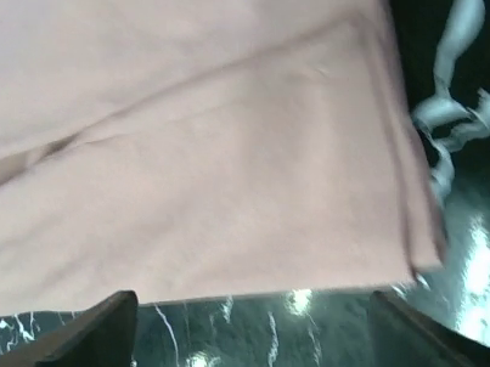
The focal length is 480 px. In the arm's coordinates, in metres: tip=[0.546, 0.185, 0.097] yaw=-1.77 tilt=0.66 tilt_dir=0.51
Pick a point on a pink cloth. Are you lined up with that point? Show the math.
Pink cloth: at (167, 120)
Where the gripper would land if lowered straight down: (326, 226)
Gap right in the image ≈ -0.074 m
Gap up in the image ≈ 0.043 m
Image right, in the arm's axes = (cos(yaw), sin(yaw)) = (cos(-1.77), sin(-1.77)) = (-0.198, -0.980)
Image up, in the arm's axes = (-sin(yaw), cos(yaw)) = (0.980, -0.198)
Move = gap right · image right + gap up · image up = -0.074 · (-0.198, -0.980) + 0.043 · (0.980, -0.198) = (0.057, 0.064) m
Goal = tip + move = (0.546, 0.185) + (0.057, 0.064) = (0.603, 0.249) m
Distance to move = √(0.057² + 0.064²) = 0.086 m
Lined up (within 0.02 m)? 0.086 ≥ 0.02, so no
